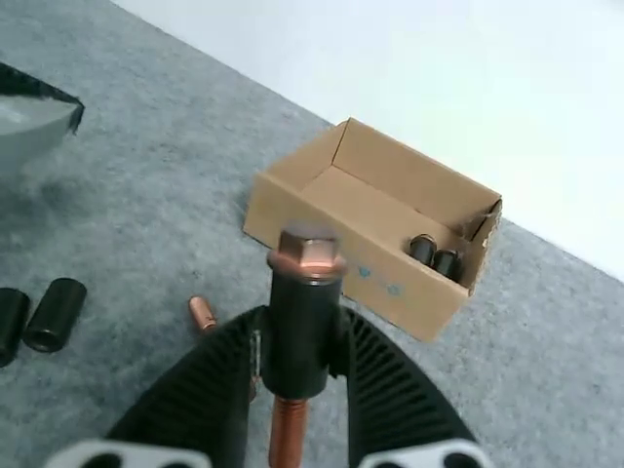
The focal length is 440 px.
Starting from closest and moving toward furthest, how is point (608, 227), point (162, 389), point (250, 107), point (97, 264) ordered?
point (162, 389) < point (97, 264) < point (608, 227) < point (250, 107)

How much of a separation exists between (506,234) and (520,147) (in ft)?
0.27

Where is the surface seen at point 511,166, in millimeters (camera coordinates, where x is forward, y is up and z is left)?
(424, 66, -180)

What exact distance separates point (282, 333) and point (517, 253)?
34.1cm

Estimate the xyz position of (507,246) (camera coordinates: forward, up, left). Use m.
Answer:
(0.405, -0.011, -0.168)

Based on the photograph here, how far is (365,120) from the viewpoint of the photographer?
1.571ft

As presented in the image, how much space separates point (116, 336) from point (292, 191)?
127mm

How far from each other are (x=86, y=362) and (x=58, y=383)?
0.01 meters

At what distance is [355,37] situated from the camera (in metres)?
0.45

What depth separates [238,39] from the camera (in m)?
0.52

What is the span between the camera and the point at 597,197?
39.9 cm

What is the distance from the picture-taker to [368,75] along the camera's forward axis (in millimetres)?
457

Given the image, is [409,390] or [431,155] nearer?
[409,390]

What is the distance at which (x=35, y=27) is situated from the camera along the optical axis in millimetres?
462

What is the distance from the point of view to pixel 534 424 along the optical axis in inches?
10.20

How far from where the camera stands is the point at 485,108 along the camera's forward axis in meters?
0.41

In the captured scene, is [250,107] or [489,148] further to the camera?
[250,107]

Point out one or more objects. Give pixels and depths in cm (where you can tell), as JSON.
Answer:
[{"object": "black sleeve", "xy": [298, 327], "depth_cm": 11.3}, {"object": "copper bolt", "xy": [306, 252], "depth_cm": 10.6}, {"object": "cardboard box", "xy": [346, 249]}]
